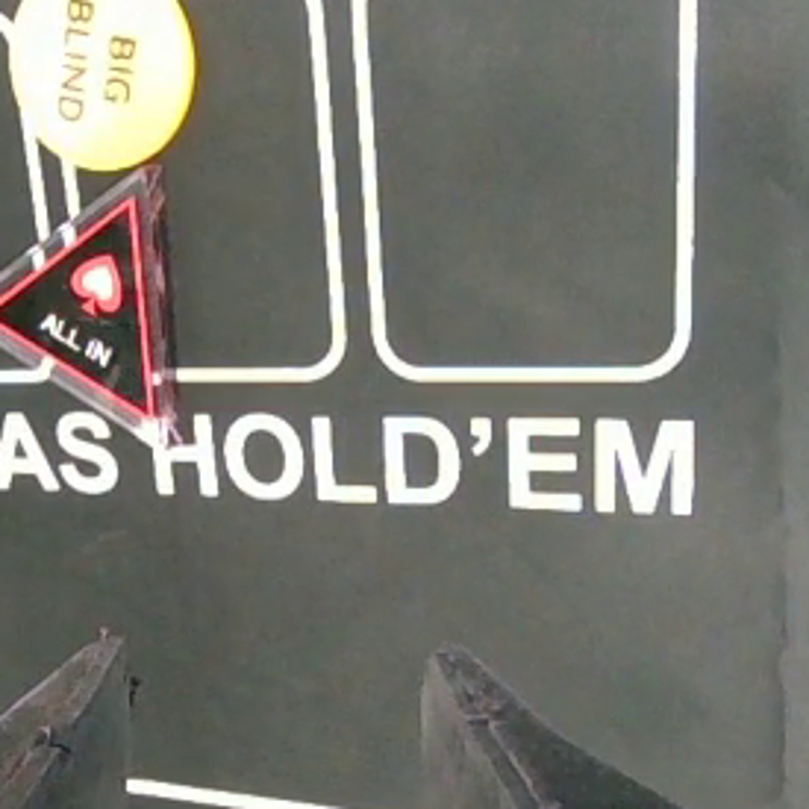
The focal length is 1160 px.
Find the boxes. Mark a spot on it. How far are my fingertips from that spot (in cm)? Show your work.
Where the fingertips would meet: pixel (272, 671), depth ≈ 14.9 cm
Boxes: pixel (528, 148), depth ≈ 24.9 cm
Forward = object depth - fingertip depth = 24.9 - 14.9 = 10.0 cm
Right of the fingertips ≈ 5.4 cm
Down from the fingertips ≈ -10.0 cm
Distance = sqrt(forward^2 + right^2 + down^2) = sqrt(10.0^2 + 5.4^2 + (-10.0)^2) = 15.1 cm
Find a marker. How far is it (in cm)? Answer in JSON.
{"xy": [83, 310], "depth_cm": 29.5}
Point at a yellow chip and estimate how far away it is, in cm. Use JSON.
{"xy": [104, 60], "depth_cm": 27.5}
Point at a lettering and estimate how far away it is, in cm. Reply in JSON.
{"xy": [222, 460], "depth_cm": 30.2}
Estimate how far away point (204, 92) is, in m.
0.271
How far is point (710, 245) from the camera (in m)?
0.242
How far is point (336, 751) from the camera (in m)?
0.319
